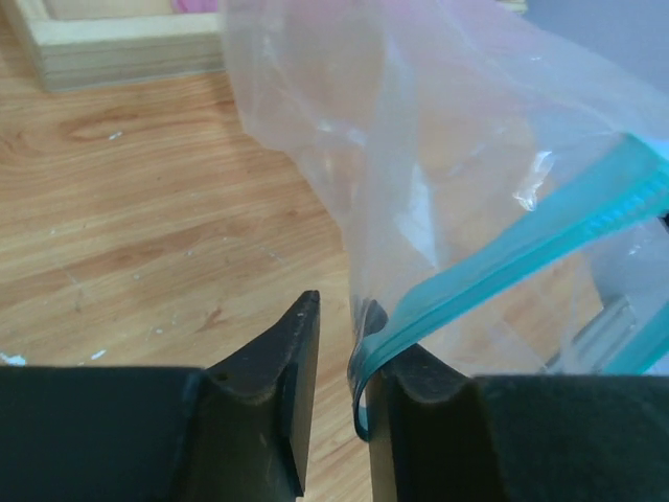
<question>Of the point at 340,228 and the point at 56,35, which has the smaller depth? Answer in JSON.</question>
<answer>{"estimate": "point at 56,35"}</answer>
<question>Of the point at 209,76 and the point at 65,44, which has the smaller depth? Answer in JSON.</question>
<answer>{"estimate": "point at 65,44"}</answer>
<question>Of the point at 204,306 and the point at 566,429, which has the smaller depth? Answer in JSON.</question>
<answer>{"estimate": "point at 566,429"}</answer>
